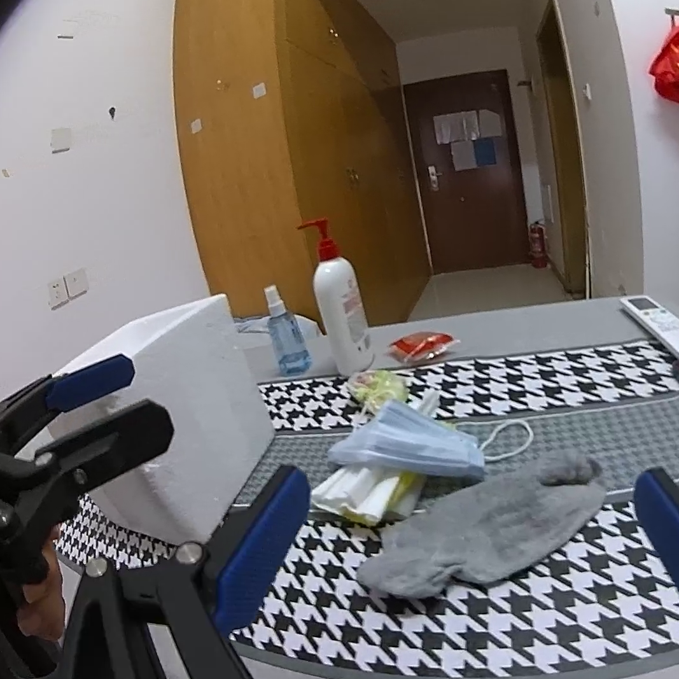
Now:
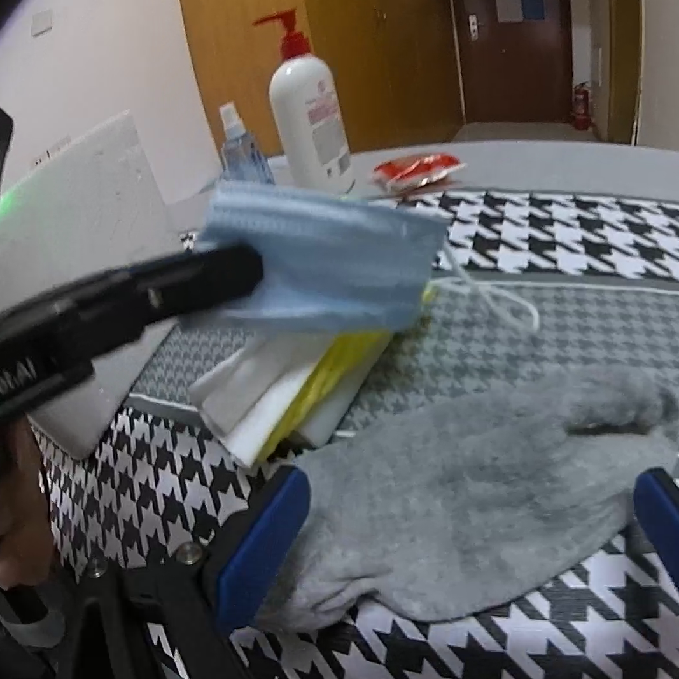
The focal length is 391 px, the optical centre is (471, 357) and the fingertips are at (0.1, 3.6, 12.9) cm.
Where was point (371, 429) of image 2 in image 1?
[439, 502]
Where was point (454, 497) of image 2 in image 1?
[490, 526]
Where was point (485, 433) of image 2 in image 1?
[502, 493]
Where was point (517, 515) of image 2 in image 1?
[524, 526]
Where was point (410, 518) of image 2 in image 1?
[469, 540]
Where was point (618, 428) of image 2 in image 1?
[568, 482]
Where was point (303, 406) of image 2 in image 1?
[398, 495]
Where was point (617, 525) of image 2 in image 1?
[577, 527]
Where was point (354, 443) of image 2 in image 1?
[430, 511]
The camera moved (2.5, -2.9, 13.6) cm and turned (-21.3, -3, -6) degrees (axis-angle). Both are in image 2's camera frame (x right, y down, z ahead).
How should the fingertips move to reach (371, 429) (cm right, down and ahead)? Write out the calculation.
In image 1: (439, 502)
Lens distortion: small
With the camera's turn undone = (439, 502) rotated by (21.3, 3, 6) degrees = (454, 348)
Parallax in x = 454 - 371 = 83 px
Pixels from centre = 454 - 471 = -17 px
Depth = (focal length * move right - pixels from centre * move ahead) / parallax = (391 * 2.5 - (-17) * 13.6) / 83 = (977.5 - (-231.2)) / 83 = 1208.7 / 83 = 14.6 cm
Right of the camera = (x - centre x) * depth / focal length = (371 - 471) * 14.6 / 391 = -3.7 cm
Down from the camera = (y - centre y) * depth / focal length = (429 - 357) * 14.6 / 391 = 2.7 cm
Offset = (right, down, depth) - fingertips = (-3.7, 2.7, 14.6) - (0.1, 3.6, 12.9) = (-3.8, -0.9, 1.7) cm
Between the fingers? no
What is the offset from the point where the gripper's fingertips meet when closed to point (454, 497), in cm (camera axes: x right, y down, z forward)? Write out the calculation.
In image 1: (490, 526)
Lens distortion: too large to triangulate
Depth: about 12.6 cm
Right of the camera: about -0.6 cm
Down from the camera: about 4.8 cm
Offset = (right, down, depth) - fingertips = (-0.6, 4.8, 12.6) - (0.1, 3.6, 12.9) = (-0.7, 1.2, -0.3) cm
Between the fingers? yes
